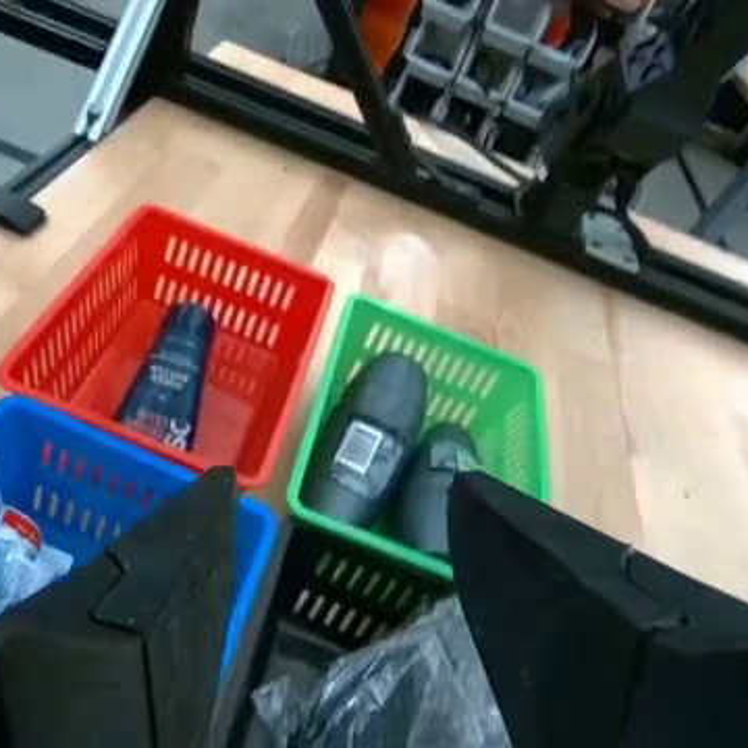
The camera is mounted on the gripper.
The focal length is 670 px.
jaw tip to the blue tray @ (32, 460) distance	19 centimeters
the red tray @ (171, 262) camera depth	38 centimeters
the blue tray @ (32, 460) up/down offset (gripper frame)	7 centimeters down
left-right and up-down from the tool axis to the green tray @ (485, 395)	11 centimeters to the right; 9 centimeters down
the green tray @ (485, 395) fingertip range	28 centimeters
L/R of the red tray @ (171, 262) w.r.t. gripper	Left
